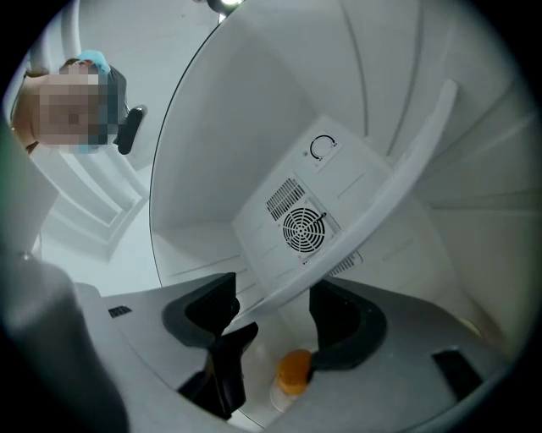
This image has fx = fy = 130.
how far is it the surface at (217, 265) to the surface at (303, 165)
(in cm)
Estimated: 27.3 centimetres.

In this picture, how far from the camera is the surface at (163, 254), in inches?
About 8.0 inches from the camera.

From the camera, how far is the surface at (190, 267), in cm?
Estimated at 22.3 centimetres.

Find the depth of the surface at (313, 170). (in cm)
I'd estimate 21.5 centimetres.

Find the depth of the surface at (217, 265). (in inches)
It's about 10.2 inches away.

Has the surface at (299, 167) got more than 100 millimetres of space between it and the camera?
yes

